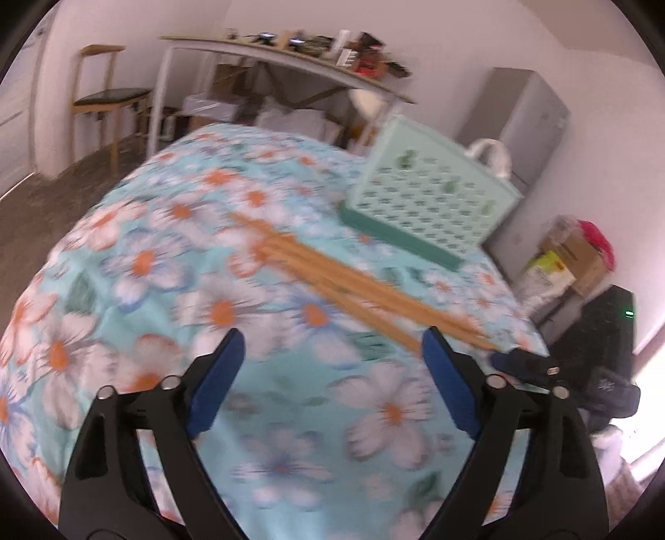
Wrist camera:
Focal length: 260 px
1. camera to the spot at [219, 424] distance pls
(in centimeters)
9.4
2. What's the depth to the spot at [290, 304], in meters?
0.165
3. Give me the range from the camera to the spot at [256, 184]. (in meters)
0.235
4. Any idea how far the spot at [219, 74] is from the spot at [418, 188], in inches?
70.9
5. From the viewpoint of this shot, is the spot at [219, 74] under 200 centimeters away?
Yes.
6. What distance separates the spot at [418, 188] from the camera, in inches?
10.2
